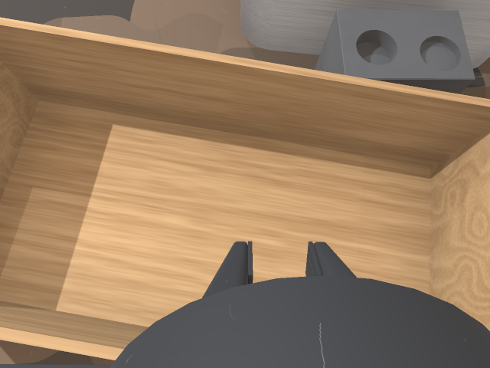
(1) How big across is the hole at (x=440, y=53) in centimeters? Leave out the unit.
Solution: 2.4
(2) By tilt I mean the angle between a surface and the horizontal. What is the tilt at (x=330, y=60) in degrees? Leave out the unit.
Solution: 90
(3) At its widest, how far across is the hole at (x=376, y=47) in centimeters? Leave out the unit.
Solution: 2.4
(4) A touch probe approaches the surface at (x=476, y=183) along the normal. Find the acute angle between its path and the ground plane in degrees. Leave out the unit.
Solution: 0
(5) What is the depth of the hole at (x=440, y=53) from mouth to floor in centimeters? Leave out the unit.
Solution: 0.5
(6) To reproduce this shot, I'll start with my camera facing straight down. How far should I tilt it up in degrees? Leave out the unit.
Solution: 17
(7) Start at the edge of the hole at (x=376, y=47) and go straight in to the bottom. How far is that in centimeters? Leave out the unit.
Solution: 1.1
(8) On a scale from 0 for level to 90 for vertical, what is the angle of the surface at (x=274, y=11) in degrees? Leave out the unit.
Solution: 90
